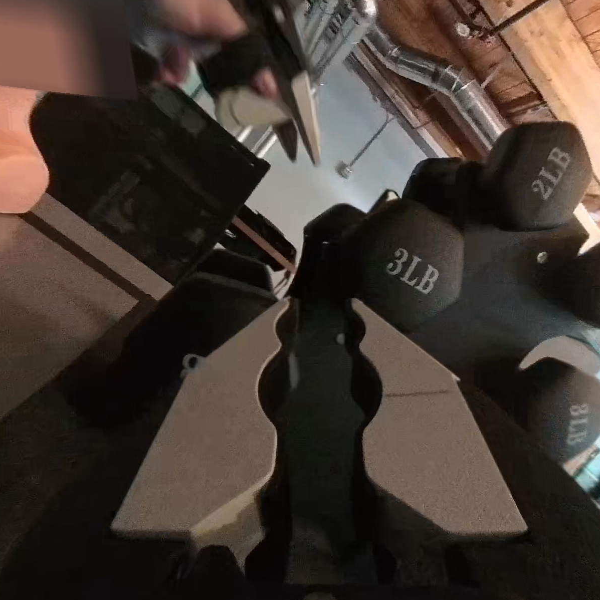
Q1. Which is closer: point column 405, row 435, point column 341, row 334?
A1. Point column 405, row 435 sits closer.

Q2. Is point column 123, row 531 nearer to the point the photo was taken from than point column 597, row 235? Reply YES or NO.
A2. YES

Q3. Which of point column 472, row 173 and point column 220, row 380 is at the front, depth-wise?
A3. Point column 220, row 380 is closer.

Q4. Straight-line distance, point column 405, row 435 to point column 341, row 334?
A4. 14.0 centimetres

Q5. So is point column 308, row 401 further from the camera than 40 centimetres, would you say? Reply YES or NO.
A5. NO

Q6. Could you tell me how far apart point column 597, row 235 and point column 472, row 173 really are?
A6. They're about 422.4 centimetres apart.

